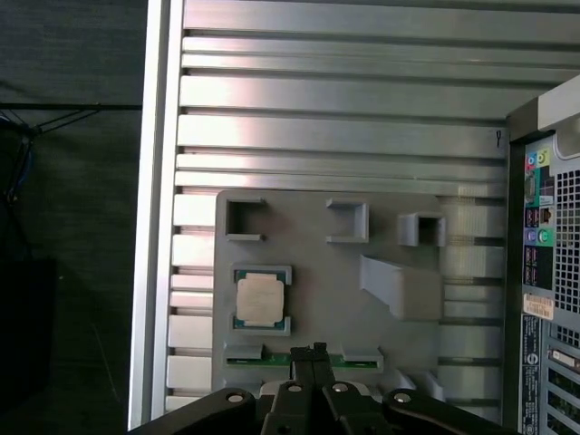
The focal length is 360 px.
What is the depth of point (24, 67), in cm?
125.3
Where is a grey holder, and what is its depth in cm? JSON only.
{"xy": [410, 290], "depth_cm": 20.8}
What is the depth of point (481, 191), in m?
0.357
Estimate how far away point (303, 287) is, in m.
0.347
